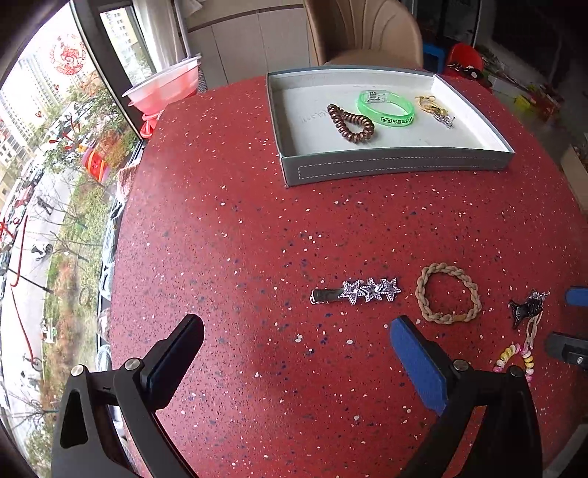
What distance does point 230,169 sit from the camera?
21.5cm

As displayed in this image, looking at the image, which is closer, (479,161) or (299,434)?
(299,434)

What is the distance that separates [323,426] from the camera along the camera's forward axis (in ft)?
0.38

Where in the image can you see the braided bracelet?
(448, 293)

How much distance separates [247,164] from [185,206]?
76 mm

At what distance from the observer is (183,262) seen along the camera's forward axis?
174 millimetres

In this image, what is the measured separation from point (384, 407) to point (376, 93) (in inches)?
13.37

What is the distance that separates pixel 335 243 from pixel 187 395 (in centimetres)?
16.2

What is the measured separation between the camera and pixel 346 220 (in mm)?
178

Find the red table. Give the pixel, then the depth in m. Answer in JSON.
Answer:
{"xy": [228, 228], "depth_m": 0.184}

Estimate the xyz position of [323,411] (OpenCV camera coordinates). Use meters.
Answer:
(0.018, 0.104, 0.121)

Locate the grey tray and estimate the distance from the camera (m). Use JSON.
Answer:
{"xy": [397, 165], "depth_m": 0.183}

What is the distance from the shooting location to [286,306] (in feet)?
0.50

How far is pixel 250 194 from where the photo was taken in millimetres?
198

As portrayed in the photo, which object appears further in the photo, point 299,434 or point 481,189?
point 481,189

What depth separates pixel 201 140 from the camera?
0.25 m

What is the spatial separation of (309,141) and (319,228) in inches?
4.13

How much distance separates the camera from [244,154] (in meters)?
0.22

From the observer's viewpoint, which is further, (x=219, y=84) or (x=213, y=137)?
(x=219, y=84)

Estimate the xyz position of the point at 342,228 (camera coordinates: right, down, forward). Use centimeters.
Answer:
(3.6, -1.8, 17.5)
